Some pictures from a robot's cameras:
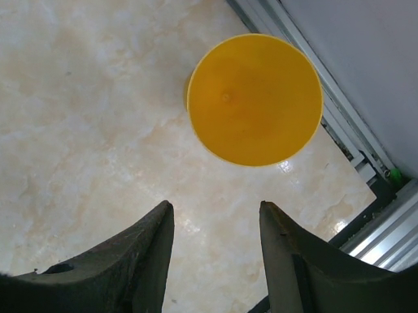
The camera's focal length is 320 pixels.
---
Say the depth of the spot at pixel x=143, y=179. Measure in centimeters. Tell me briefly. The camera is 36.4 centimetres from the spot at pixel x=143, y=179.
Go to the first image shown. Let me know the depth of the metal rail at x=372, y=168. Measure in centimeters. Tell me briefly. It's roughly 41.1 centimetres from the lens.
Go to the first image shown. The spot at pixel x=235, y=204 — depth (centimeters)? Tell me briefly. Around 38.4 centimetres.
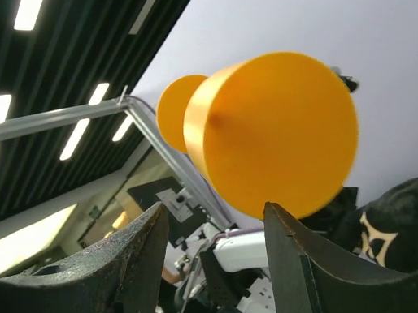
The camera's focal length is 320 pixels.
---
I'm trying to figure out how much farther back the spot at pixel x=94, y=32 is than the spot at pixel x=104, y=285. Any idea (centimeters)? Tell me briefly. About 226.4 centimetres.
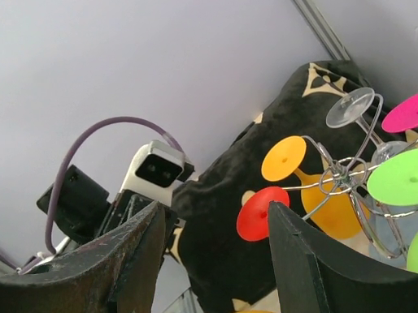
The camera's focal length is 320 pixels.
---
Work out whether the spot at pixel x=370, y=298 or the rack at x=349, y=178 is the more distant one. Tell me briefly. The rack at x=349, y=178, by depth.
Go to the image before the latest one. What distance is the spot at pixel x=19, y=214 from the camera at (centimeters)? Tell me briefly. Its depth is about 370.8 centimetres.
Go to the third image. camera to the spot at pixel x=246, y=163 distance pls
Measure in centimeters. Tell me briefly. 72.4 centimetres or so.
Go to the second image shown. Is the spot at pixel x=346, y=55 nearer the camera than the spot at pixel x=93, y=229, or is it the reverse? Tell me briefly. Closer: the spot at pixel x=346, y=55
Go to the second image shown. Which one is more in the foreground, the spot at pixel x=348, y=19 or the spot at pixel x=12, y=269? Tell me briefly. That would be the spot at pixel x=348, y=19.
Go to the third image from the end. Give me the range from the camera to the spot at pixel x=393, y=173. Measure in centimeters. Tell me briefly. The depth is 43.1 centimetres.
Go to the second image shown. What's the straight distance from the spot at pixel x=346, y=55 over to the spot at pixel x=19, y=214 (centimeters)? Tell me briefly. Roughly 400.8 centimetres.
